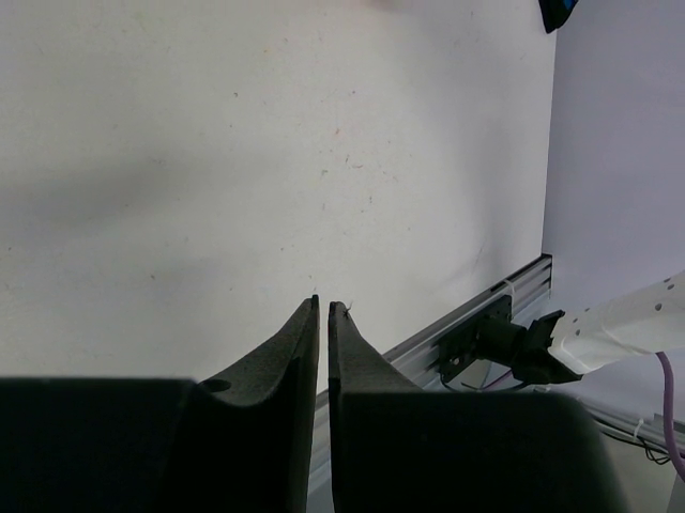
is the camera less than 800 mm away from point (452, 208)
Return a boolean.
true
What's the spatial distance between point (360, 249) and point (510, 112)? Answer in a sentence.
A string stretched from point (360, 249) to point (510, 112) would measure 348 mm.
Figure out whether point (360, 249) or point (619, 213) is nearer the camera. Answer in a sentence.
Of point (619, 213) and point (360, 249), nearest the camera position is point (360, 249).
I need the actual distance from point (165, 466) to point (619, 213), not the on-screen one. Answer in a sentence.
Between point (165, 466) and point (619, 213), the distance is 831 mm.
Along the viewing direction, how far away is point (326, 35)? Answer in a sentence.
The camera is separated from point (326, 35) by 349 mm.
